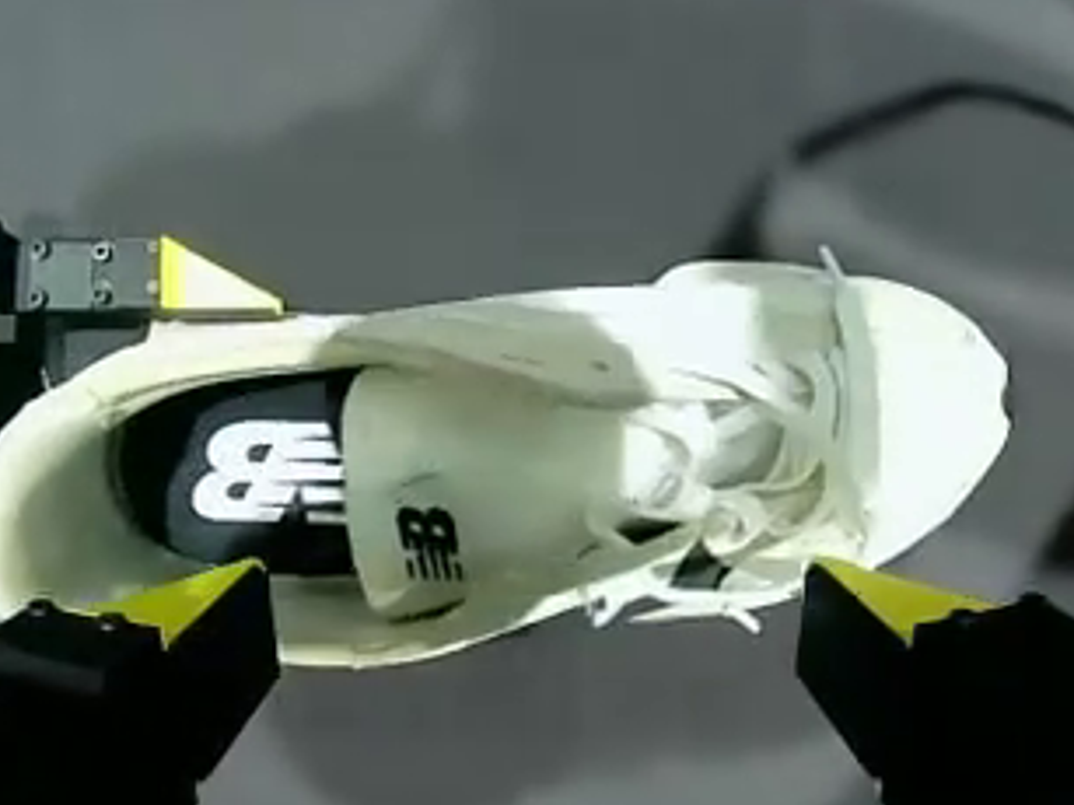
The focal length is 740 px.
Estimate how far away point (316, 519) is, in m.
0.190
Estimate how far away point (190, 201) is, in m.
0.227
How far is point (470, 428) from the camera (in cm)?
15.5
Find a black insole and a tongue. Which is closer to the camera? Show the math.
Black insole: at (229, 467), depth ~ 18.4 cm
Tongue: at (477, 481), depth ~ 15.4 cm
Comparison: 15.4 < 18.4
Closer to the camera: tongue
